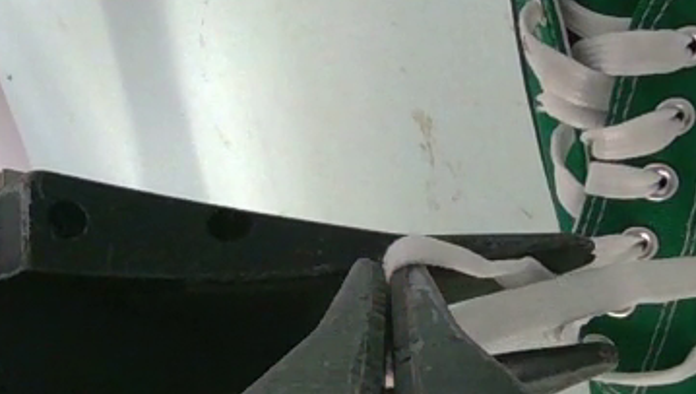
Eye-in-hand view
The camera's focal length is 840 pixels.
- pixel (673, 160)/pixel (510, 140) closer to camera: pixel (673, 160)
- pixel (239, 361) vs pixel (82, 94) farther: pixel (82, 94)
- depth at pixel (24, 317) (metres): 0.166
